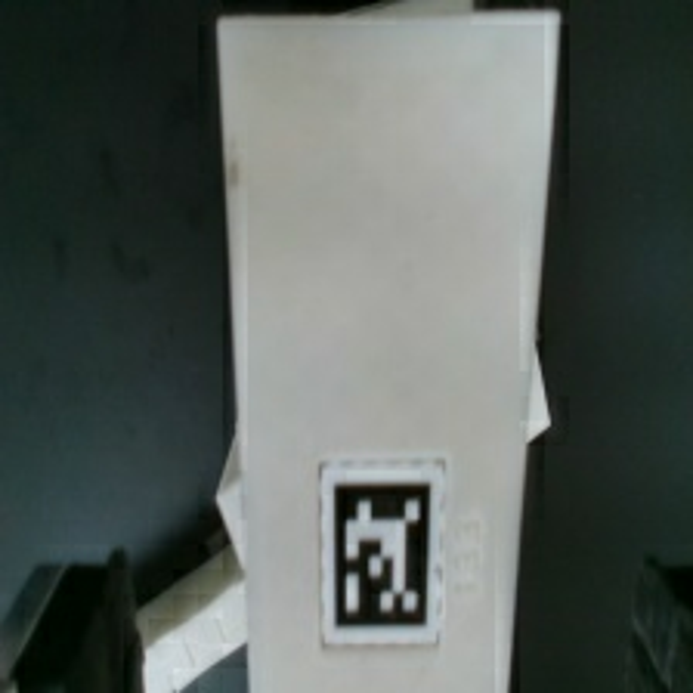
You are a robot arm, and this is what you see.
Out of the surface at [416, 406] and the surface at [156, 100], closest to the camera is the surface at [416, 406].
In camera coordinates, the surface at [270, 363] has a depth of 93 millimeters.
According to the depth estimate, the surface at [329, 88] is 84 millimeters from the camera.
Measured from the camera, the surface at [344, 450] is 96 millimeters away.
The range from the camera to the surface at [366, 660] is 105 millimeters.
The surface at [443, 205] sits 88 millimeters from the camera.
